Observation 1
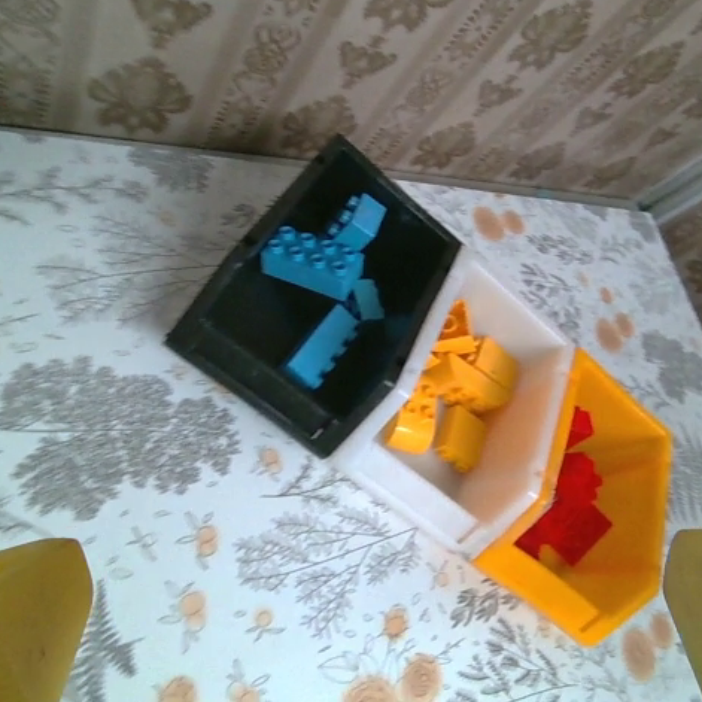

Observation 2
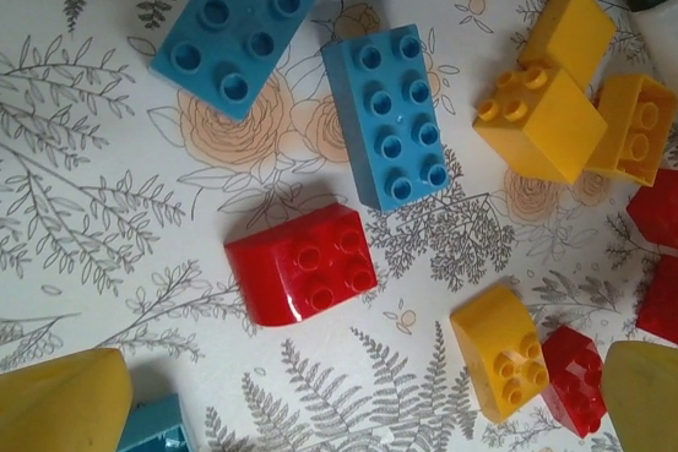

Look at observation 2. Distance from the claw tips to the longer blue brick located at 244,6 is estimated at 112 mm.
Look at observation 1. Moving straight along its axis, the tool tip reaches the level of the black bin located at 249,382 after 229 mm.
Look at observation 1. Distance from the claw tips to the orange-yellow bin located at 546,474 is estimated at 313 mm.
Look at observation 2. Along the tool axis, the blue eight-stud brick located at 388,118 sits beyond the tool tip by 98 mm.
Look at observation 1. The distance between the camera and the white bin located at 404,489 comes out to 367 mm.
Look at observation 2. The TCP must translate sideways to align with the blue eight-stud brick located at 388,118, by 9 mm right.
